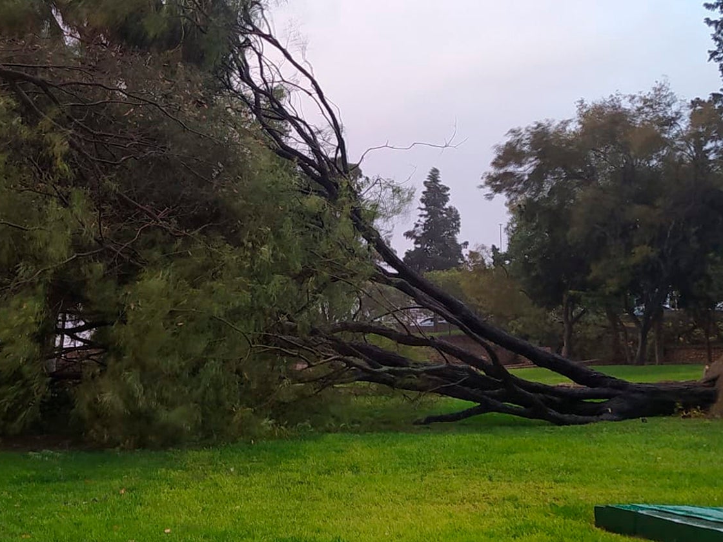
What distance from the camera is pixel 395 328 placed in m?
11.1

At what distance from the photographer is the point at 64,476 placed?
6593mm

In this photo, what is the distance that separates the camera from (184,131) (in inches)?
334

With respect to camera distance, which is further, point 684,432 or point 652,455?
point 684,432

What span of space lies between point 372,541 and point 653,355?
93.0ft

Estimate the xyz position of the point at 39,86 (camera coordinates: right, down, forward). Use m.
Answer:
(-3.03, -1.73, 7.12)

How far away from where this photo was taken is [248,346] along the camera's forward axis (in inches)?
338

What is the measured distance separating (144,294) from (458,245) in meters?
52.5

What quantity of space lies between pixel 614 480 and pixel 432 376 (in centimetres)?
464

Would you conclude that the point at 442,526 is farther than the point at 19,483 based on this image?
No

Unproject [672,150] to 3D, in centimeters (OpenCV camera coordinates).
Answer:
(1035, -402, 2524)

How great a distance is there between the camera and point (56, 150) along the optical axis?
755 cm

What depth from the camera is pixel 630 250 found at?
2594cm

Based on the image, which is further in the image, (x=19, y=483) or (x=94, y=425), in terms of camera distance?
(x=94, y=425)

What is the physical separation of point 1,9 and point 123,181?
2493 mm

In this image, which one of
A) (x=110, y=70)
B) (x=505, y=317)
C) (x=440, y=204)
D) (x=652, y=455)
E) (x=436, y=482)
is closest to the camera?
(x=436, y=482)

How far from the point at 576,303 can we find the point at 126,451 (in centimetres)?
2416

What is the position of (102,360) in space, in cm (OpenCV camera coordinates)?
(-286, 99, 839)

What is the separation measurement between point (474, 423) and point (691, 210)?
659 inches

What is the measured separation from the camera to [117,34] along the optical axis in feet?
30.8

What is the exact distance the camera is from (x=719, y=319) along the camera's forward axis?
29.5m

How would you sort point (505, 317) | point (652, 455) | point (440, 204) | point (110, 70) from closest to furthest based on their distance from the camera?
1. point (652, 455)
2. point (110, 70)
3. point (505, 317)
4. point (440, 204)

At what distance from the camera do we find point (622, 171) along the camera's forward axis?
25.8 metres
